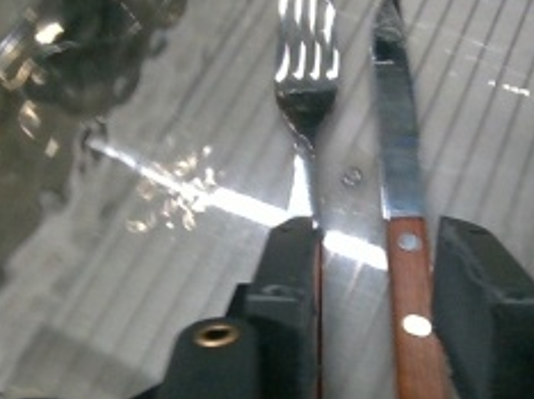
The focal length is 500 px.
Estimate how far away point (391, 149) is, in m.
0.183
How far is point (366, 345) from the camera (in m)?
0.162
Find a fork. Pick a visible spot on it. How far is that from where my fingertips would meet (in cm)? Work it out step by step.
Where the fingertips would meet: at (365, 247), depth ≈ 11.2 cm
Fork: at (306, 53), depth ≈ 19.9 cm
Ahead = object depth - fingertip depth = 19.9 - 11.2 = 8.7 cm
Right of the fingertips ≈ -1.6 cm
Down from the fingertips ≈ -7.3 cm
Distance = √(ahead² + right² + down²) = √(8.7² + (-1.6)² + (-7.3)²) = 11.5 cm
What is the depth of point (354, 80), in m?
0.199
